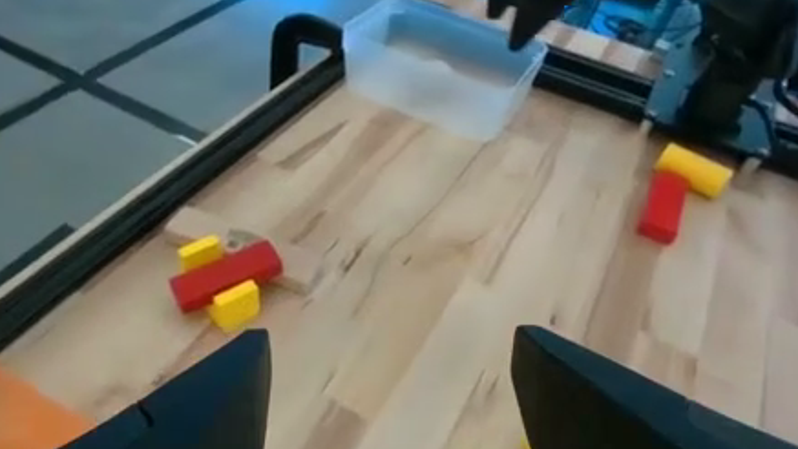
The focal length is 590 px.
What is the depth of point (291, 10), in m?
2.72
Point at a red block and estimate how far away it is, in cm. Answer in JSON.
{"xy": [251, 263], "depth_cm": 41.6}
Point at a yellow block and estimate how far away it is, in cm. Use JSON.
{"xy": [709, 176], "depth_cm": 54.9}
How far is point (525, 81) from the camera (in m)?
0.58
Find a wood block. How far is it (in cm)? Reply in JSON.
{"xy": [190, 225], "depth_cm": 45.7}
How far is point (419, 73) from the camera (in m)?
0.59
